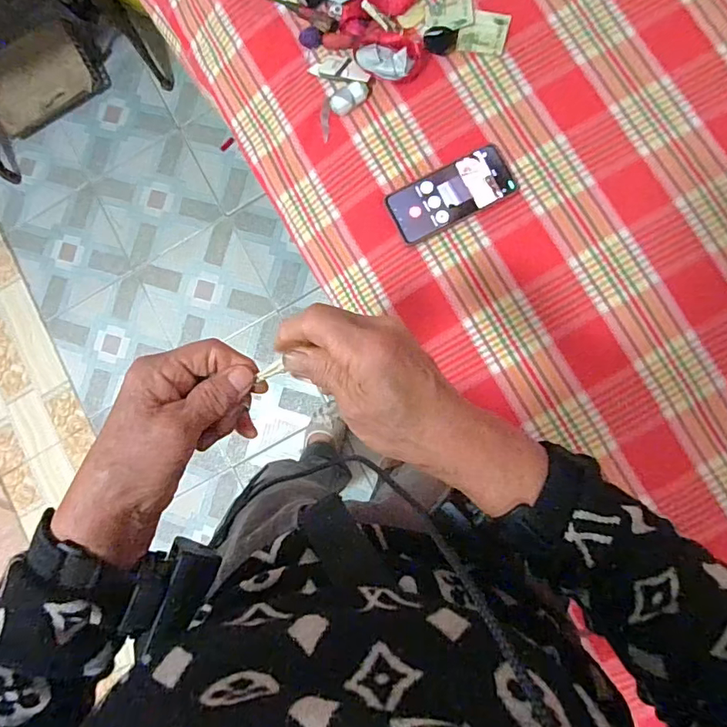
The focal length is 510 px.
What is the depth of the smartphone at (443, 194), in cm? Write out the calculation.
Opposite edges: (394, 224), (507, 165)
Actual span parallel to the image plane: about 16.6 cm
Span in pixels = sqrt((507 - 394)^2 + (224 - 165)^2) = 127 px
Depth = focal length * actual span / span in pixels = 510 * 16.6 / 127 = 66.7 cm
